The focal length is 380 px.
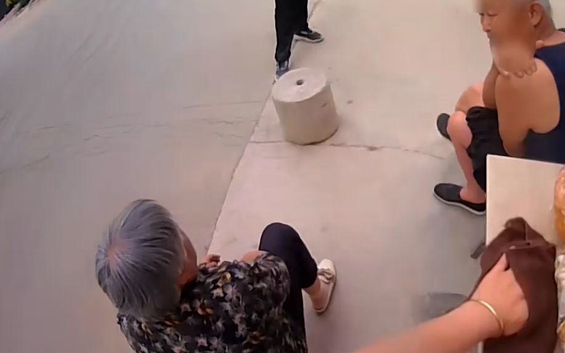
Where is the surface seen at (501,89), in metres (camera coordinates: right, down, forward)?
(0.516, -0.228, 0.801)

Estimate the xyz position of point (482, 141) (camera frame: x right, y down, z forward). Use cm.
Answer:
(63.5, -12.5, 110.4)

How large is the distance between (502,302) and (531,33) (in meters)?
0.71

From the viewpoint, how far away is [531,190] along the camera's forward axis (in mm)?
518

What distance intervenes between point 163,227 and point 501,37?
33.61 inches

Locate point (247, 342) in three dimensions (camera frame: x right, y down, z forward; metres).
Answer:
(-0.094, 0.348, 0.773)

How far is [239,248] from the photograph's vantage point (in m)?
1.84

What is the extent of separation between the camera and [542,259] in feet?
1.38

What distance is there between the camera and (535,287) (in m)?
0.40

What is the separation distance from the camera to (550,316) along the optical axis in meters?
0.37

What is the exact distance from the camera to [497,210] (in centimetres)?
51.5

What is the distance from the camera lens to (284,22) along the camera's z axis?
258.7cm

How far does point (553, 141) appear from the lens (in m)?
0.77

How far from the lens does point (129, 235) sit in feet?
2.02
